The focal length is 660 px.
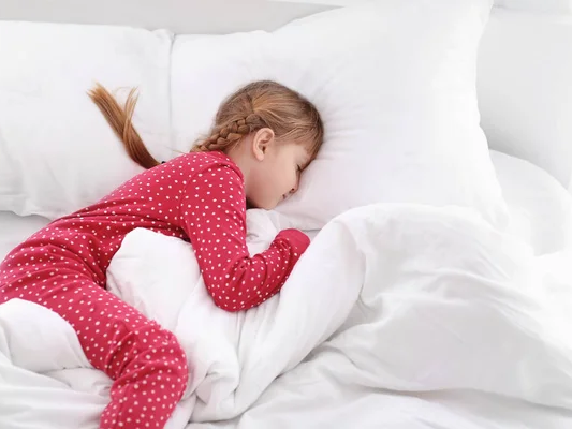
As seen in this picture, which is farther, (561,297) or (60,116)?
(60,116)

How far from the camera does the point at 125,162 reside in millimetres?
1281

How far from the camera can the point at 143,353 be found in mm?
880

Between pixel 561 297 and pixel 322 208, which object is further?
pixel 322 208

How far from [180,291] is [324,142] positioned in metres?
0.45

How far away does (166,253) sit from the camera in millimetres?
1032

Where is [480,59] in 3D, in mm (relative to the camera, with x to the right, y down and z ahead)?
(420, -336, 1437)

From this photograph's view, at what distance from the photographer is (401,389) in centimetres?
90

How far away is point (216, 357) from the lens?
90 cm

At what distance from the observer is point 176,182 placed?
3.71ft

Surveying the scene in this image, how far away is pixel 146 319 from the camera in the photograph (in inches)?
37.2

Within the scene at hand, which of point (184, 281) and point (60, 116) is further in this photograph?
point (60, 116)

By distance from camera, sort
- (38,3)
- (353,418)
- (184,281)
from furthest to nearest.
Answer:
(38,3) > (184,281) > (353,418)

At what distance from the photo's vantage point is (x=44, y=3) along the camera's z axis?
1.50 meters

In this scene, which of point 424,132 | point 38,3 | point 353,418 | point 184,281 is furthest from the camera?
point 38,3

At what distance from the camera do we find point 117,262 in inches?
40.9

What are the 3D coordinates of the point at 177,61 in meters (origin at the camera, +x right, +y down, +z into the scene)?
(-0.23, -0.32, 1.41)

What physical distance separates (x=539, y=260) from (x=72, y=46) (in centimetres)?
98

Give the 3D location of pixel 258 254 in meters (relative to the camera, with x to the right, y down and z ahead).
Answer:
(-0.04, 0.06, 1.06)

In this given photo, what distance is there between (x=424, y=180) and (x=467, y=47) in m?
0.31

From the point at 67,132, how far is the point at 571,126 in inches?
40.6

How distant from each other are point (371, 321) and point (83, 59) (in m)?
0.79

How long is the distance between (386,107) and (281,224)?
296 millimetres
